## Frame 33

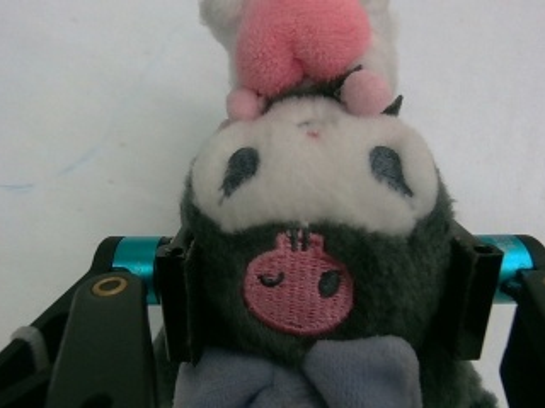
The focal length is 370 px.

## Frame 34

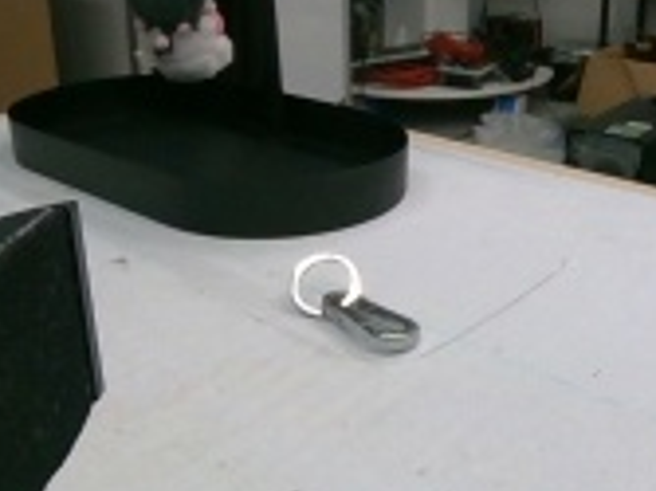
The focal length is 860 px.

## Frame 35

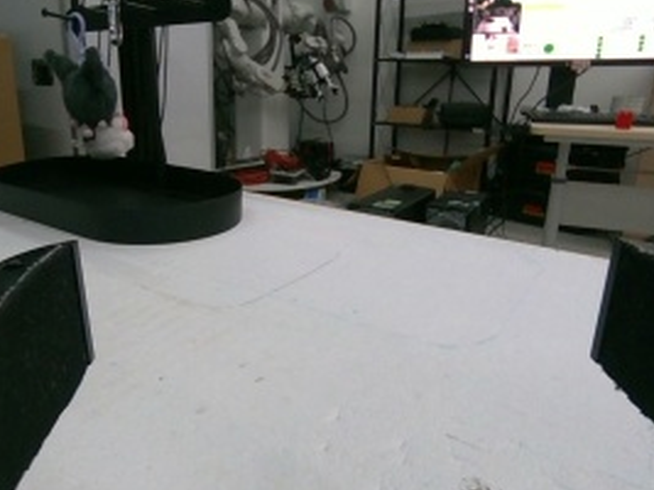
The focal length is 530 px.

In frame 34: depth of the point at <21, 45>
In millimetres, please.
~1904 mm
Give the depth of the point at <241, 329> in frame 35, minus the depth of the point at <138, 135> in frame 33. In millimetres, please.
137 mm
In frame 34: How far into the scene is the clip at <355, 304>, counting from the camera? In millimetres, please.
~352 mm
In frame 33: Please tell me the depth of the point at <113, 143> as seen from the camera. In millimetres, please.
~146 mm
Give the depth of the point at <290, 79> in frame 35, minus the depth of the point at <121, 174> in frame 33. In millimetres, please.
2838 mm
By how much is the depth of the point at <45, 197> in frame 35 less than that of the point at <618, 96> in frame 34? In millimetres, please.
2185 mm
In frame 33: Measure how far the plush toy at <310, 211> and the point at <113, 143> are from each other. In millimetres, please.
~116 mm
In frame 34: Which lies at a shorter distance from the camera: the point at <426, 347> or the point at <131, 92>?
the point at <426, 347>
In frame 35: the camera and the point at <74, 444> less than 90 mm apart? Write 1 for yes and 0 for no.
0
